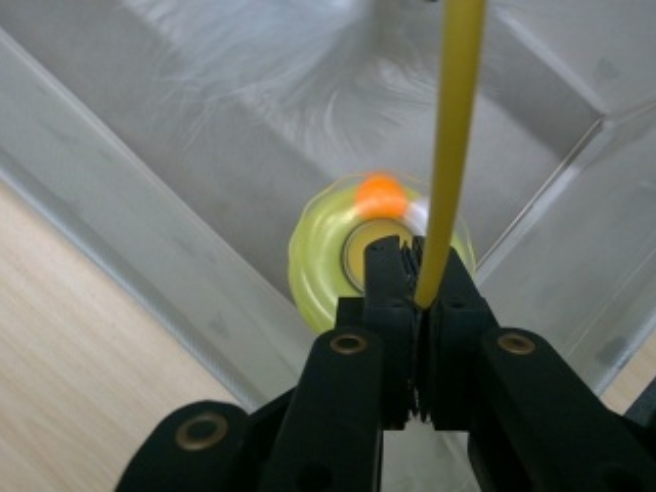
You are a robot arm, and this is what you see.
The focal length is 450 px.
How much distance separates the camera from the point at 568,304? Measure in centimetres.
It's roughly 19.1 centimetres from the lens.
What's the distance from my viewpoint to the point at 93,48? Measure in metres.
Approximately 0.354 metres.
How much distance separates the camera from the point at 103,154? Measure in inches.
Maybe 11.9 inches.
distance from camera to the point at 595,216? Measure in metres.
Depth: 0.234 metres.
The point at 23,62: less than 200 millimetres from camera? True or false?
false
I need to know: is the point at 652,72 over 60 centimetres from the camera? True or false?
false
